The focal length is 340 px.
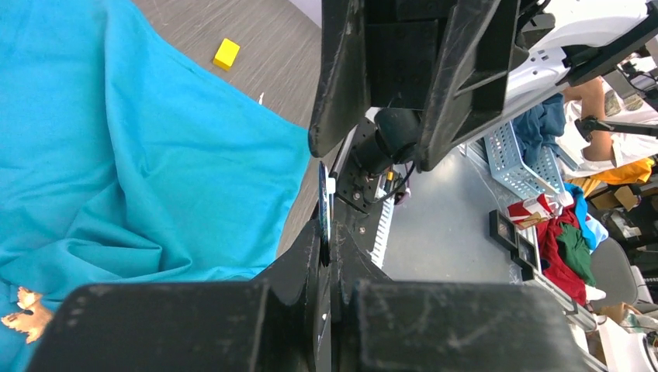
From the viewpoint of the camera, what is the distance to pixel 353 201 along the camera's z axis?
1.734ft

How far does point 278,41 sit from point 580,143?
1178mm

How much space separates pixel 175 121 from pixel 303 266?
391 millimetres

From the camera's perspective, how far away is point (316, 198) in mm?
504

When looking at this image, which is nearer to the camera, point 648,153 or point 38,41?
point 38,41

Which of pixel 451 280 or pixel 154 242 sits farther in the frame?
pixel 451 280

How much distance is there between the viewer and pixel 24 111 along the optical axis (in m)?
0.329

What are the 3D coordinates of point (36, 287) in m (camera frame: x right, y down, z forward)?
(-0.233, 0.081, 0.264)

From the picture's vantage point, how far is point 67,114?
35.1 cm

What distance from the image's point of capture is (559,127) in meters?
0.949

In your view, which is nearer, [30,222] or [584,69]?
[30,222]

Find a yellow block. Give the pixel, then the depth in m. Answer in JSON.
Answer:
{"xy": [226, 53], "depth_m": 0.507}

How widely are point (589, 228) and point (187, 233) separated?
1438 millimetres

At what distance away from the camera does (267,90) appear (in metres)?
0.539

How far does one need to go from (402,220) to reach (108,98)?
46.0 centimetres

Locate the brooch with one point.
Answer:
(323,203)

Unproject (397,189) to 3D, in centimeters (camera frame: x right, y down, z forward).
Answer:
(11.2, 0.4, 54.9)

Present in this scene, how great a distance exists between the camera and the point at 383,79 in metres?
0.202

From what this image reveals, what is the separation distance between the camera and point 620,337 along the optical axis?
745 mm
